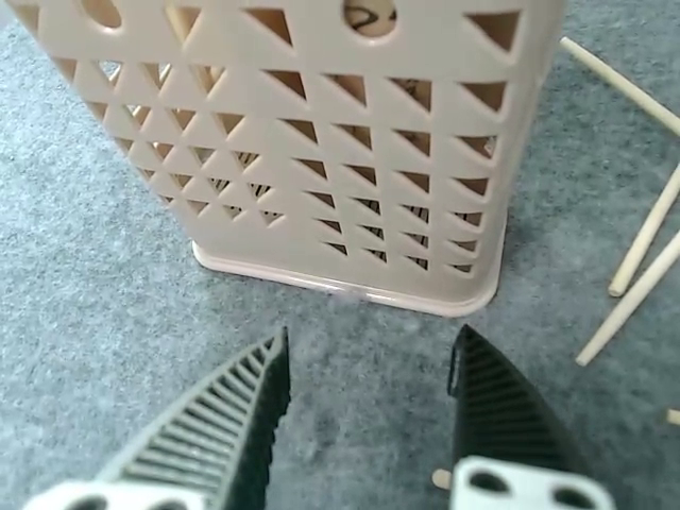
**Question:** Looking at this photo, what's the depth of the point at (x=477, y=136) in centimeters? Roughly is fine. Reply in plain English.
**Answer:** Seen from the camera, the point at (x=477, y=136) lies at a depth of 12 centimeters.

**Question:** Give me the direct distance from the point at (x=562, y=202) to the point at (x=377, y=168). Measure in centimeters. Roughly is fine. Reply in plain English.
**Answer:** Going straight from the point at (x=562, y=202) to the point at (x=377, y=168) covers 12 centimeters.

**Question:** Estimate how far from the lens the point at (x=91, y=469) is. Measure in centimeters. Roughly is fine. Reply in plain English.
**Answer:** The point at (x=91, y=469) appears at a camera distance of 19 centimeters.

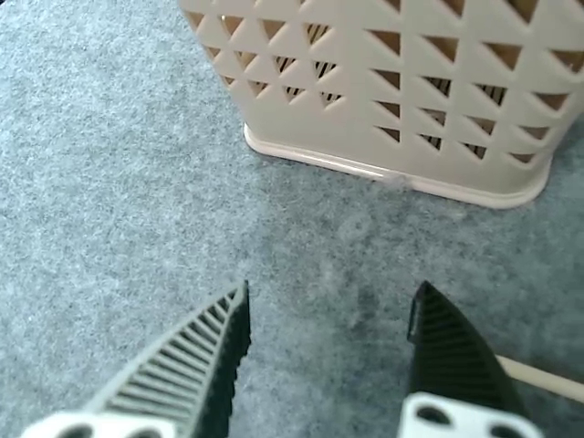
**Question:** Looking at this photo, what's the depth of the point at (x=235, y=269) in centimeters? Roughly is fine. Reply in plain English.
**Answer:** Seen from the camera, the point at (x=235, y=269) lies at a depth of 19 centimeters.

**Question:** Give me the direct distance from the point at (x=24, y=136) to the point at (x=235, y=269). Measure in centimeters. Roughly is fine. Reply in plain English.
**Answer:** Going straight from the point at (x=24, y=136) to the point at (x=235, y=269) covers 18 centimeters.

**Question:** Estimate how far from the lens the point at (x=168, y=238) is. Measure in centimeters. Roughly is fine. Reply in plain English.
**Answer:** The point at (x=168, y=238) appears at a camera distance of 21 centimeters.

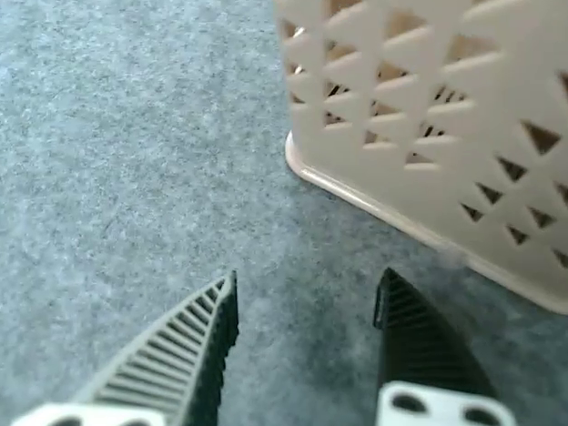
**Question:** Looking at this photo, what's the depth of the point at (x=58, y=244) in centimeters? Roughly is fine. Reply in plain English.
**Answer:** Seen from the camera, the point at (x=58, y=244) lies at a depth of 19 centimeters.

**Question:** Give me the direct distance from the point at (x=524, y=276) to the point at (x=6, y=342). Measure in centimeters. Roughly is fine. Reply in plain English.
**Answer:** Going straight from the point at (x=524, y=276) to the point at (x=6, y=342) covers 21 centimeters.

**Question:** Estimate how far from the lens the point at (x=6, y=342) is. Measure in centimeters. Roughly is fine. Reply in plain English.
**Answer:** The point at (x=6, y=342) appears at a camera distance of 17 centimeters.

